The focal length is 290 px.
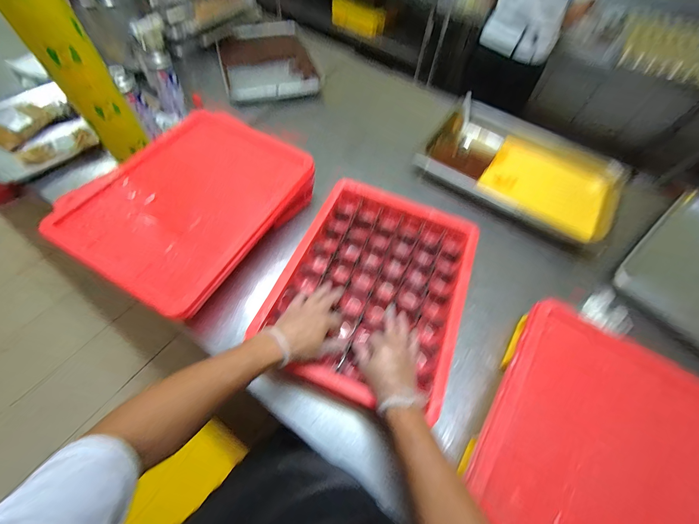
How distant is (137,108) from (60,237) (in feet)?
1.390

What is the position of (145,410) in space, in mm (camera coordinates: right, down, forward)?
(-249, 181, 357)

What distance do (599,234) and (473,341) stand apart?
0.481 meters

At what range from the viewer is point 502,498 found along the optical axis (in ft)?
1.389

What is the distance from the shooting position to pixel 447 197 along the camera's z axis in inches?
34.62

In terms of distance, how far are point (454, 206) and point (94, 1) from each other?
1244mm

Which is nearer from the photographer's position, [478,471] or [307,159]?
[478,471]

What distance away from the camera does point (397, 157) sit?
0.904 m

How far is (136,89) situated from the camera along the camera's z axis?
77.2cm

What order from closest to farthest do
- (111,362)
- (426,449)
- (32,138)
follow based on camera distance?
(426,449)
(32,138)
(111,362)

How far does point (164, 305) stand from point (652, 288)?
104.8cm

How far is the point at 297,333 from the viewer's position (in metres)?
0.460

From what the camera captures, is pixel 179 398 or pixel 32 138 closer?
pixel 179 398

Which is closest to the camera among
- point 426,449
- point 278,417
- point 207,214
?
point 426,449

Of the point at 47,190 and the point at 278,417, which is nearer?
the point at 278,417

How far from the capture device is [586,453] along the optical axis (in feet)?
1.503

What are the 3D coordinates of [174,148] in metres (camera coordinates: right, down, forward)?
(-0.425, -0.276, 0.715)

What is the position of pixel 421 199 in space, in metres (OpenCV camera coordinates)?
(0.214, -0.188, 0.876)

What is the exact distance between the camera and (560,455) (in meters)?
0.455

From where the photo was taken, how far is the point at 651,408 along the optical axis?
494mm

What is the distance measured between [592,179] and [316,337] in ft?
3.081

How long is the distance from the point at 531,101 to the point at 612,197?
190.1cm

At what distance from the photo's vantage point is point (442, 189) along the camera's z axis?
89.6 centimetres
